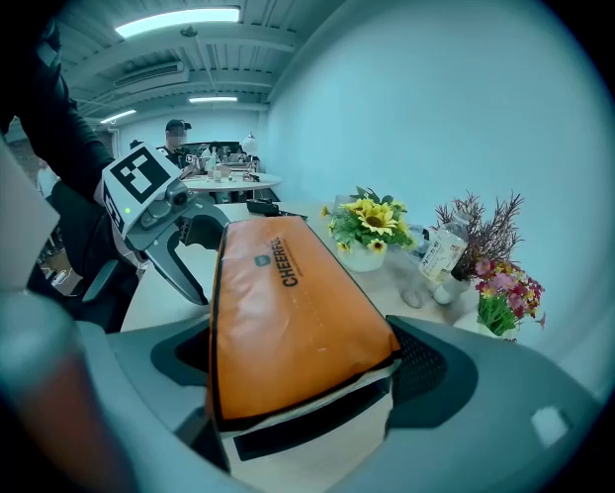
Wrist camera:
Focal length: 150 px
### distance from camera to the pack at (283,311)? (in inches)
Approximately 3.0 in.

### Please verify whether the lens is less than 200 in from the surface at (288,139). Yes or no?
Yes.

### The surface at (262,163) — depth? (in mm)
3876 mm from the camera.

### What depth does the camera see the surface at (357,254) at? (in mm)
346 mm from the camera.

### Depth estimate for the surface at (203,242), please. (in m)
The camera is 0.220 m from the surface at (203,242).

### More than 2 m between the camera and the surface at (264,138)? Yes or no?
Yes.

